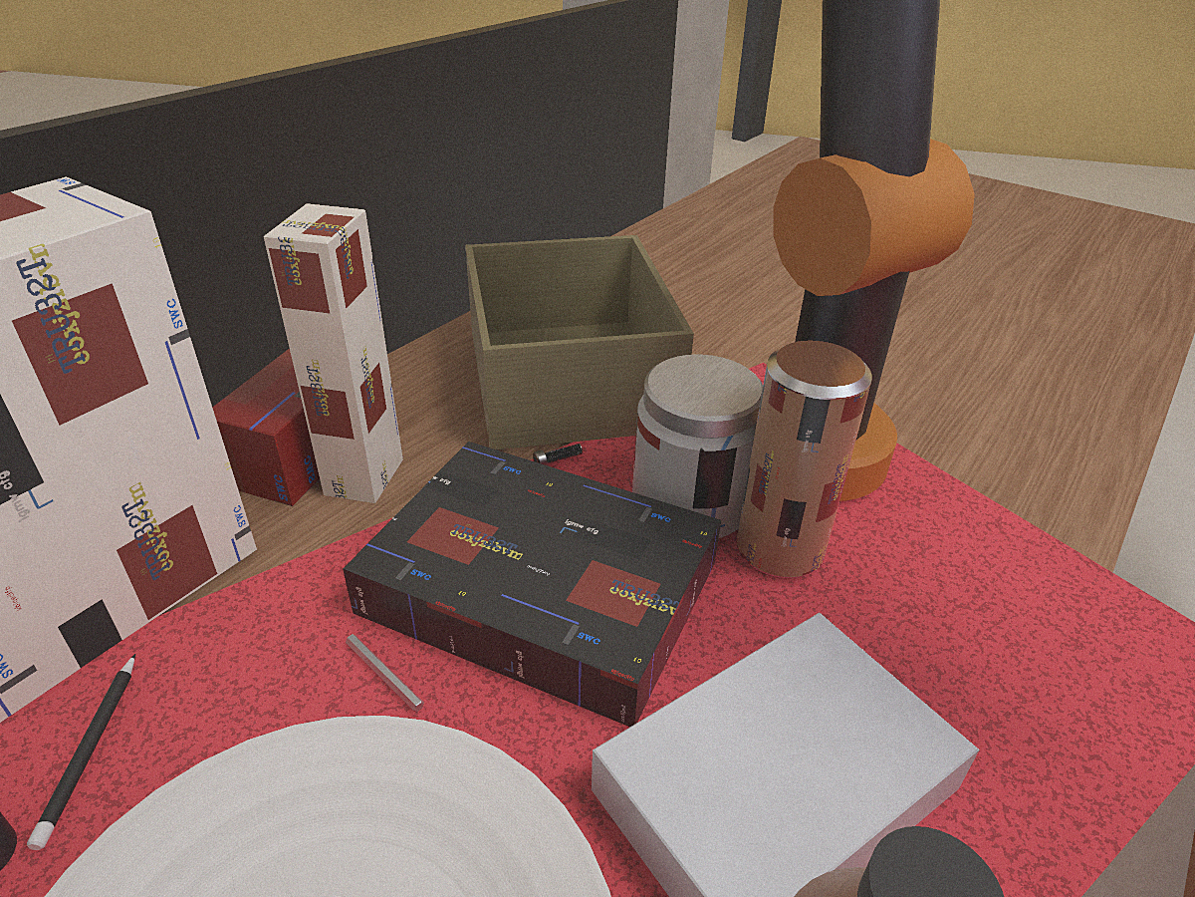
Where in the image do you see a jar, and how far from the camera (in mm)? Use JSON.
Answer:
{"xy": [697, 436], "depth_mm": 458}

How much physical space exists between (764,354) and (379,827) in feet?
1.570

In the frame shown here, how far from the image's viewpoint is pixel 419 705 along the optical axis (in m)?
0.407

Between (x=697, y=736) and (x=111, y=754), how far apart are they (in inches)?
10.74

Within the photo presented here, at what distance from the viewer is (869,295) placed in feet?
1.544

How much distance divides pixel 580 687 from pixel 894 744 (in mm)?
145

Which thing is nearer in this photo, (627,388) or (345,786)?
(345,786)

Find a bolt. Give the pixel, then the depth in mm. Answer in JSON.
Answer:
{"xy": [557, 454], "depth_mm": 562}

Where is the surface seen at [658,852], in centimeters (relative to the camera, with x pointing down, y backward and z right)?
(16.3, -33.4, 2.5)

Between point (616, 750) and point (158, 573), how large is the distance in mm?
265

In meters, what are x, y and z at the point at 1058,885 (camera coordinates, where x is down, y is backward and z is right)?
(0.184, -0.349, 0.194)

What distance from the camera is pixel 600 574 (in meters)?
0.436

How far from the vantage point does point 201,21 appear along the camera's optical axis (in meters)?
3.589

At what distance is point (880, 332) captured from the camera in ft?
1.603

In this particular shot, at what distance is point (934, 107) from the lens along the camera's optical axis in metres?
3.218

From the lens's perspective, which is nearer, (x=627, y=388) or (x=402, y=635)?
(x=402, y=635)

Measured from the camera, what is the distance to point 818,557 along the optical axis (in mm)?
479

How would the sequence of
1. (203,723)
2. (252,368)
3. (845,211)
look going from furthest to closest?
(252,368) > (845,211) > (203,723)

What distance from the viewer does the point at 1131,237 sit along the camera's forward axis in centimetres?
91.5
